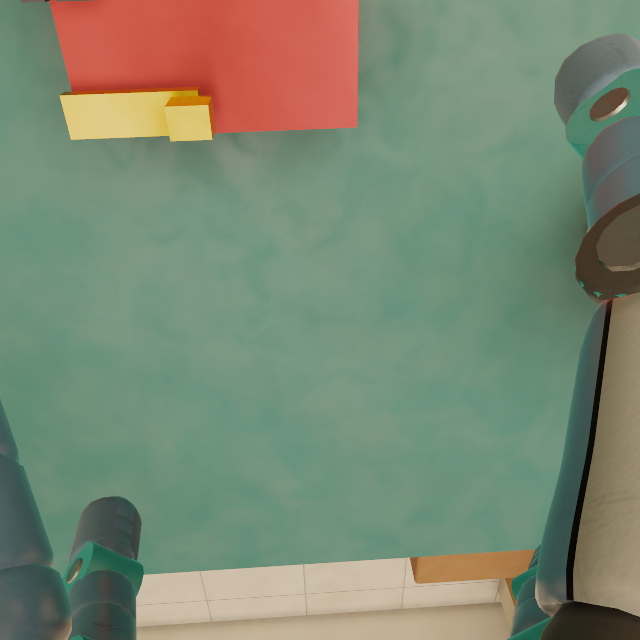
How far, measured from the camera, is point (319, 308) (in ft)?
1.126

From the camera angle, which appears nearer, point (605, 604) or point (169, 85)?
point (605, 604)

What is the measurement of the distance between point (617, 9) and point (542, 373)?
0.695ft

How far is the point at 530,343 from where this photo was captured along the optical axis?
1.203ft

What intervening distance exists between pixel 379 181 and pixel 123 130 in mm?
133

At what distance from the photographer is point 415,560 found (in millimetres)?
1439

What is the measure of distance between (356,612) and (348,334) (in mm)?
1759

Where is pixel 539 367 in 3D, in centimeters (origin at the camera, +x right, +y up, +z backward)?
(14.3, -3.1, -37.8)

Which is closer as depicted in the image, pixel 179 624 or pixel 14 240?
pixel 14 240

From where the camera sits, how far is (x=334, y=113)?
0.752ft

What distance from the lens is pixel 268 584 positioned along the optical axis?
174.1cm

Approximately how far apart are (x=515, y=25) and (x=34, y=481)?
0.409 meters

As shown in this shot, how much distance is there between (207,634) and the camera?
1.804m

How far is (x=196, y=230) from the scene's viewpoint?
0.311 m

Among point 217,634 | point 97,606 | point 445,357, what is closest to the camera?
point 97,606

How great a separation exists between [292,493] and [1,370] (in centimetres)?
21.4

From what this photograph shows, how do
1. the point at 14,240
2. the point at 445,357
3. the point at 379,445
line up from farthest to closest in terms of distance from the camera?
the point at 379,445 → the point at 445,357 → the point at 14,240

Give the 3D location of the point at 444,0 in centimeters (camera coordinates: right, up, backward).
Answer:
(5.5, 14.1, -25.7)

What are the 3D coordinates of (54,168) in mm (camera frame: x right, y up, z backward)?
(-131, 75, -288)

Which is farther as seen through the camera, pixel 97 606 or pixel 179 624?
pixel 179 624

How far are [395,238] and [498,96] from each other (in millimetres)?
87

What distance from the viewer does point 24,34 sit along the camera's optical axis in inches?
10.03

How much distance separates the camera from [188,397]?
37.6 centimetres
